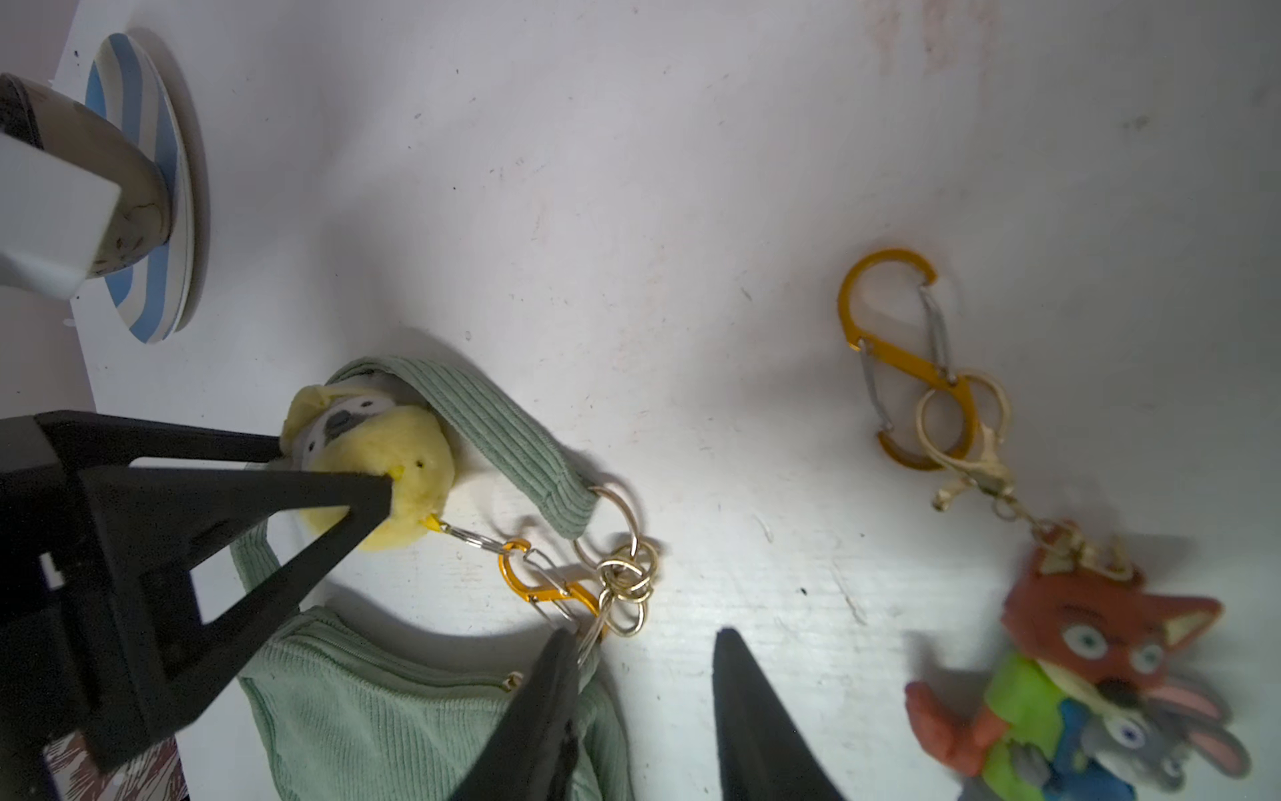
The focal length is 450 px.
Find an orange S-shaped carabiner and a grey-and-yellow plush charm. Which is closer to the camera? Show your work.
Orange S-shaped carabiner: pixel (936, 374), depth ≈ 11.1 cm
Grey-and-yellow plush charm: pixel (349, 429), depth ≈ 16.8 cm
Depths: 11.1 < 16.8
Closer: orange S-shaped carabiner
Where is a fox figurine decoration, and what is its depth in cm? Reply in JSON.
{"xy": [1096, 635], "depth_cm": 9.0}
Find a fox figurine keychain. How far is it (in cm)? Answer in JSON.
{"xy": [1087, 727], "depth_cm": 9.6}
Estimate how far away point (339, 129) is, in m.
0.217
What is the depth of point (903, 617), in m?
0.123
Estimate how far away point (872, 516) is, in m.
0.124
